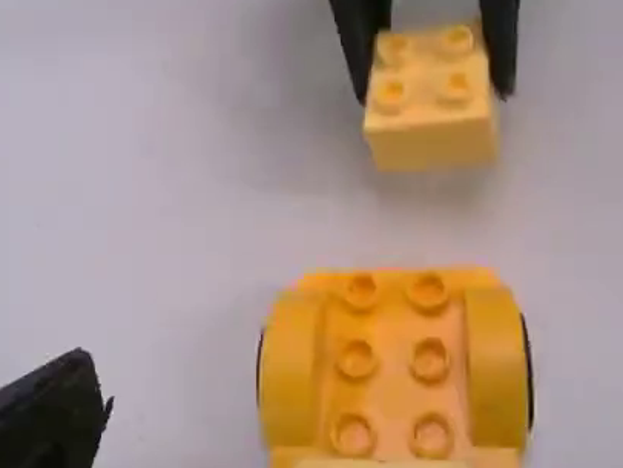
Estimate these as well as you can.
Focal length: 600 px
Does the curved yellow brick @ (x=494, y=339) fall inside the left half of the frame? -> No
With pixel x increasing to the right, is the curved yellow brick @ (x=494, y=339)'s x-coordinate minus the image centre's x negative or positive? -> Positive
